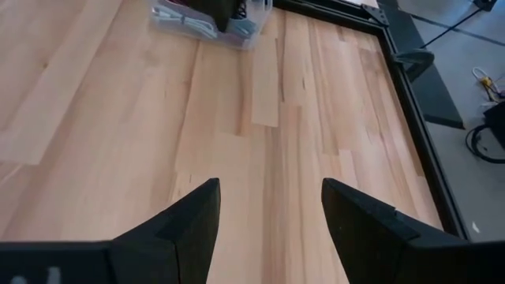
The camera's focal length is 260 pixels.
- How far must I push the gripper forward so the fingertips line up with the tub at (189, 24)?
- 0.371 meters
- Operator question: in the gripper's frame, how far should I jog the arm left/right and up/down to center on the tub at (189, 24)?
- left: 0.114 meters; up: 0.094 meters
